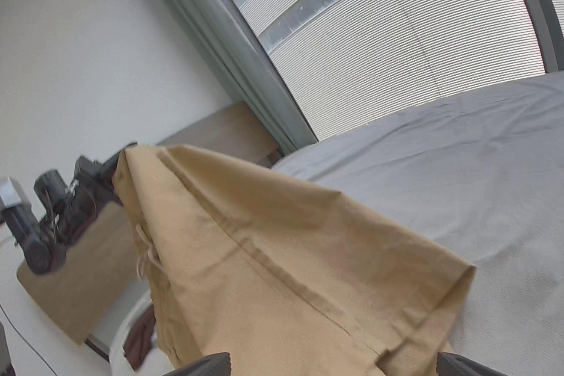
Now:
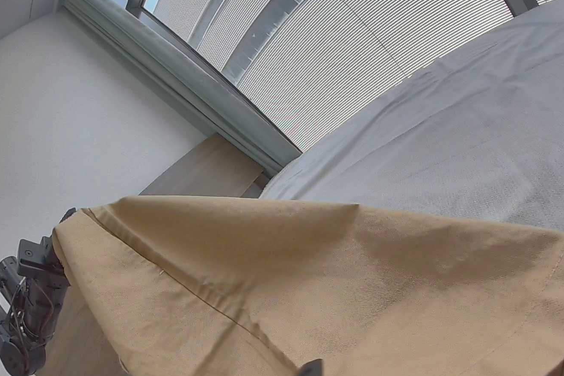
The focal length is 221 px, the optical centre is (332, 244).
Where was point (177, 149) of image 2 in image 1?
[204, 106]
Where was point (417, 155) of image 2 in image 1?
[404, 180]
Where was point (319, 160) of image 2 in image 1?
[331, 155]
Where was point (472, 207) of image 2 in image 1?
[420, 226]
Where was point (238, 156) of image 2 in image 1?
[259, 127]
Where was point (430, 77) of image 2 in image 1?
[445, 110]
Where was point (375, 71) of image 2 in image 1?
[404, 85]
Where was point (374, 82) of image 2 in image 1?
[400, 95]
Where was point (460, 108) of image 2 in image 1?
[450, 151]
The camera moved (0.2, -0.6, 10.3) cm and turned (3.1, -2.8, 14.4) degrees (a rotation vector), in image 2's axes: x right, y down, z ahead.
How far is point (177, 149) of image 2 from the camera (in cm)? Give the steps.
Match in image 1: (204, 106)
Lens distortion: too large to triangulate
Depth ≈ 105.7 cm
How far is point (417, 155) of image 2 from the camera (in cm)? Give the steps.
Match in image 1: (404, 180)
Lens distortion: too large to triangulate
Depth ≈ 27.6 cm
